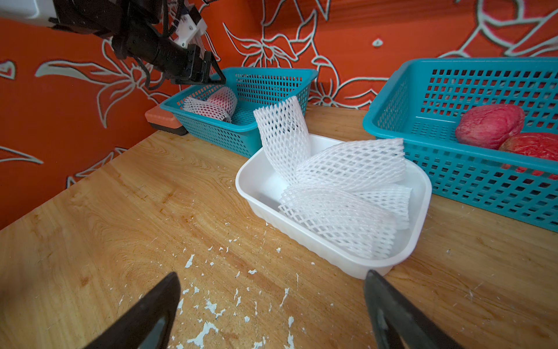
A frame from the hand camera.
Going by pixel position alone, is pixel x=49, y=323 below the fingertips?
Yes.
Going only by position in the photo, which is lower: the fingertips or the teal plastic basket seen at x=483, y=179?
The fingertips.
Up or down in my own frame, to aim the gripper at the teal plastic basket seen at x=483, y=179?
Down.
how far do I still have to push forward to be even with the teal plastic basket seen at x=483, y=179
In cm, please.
13.9 centimetres.
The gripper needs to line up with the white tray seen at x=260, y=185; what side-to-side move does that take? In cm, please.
2.5 centimetres to the left.
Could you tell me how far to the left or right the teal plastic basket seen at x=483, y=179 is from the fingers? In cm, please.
24.5 centimetres to the right.
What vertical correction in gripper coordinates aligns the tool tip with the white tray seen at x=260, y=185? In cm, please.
9.6 centimetres down.
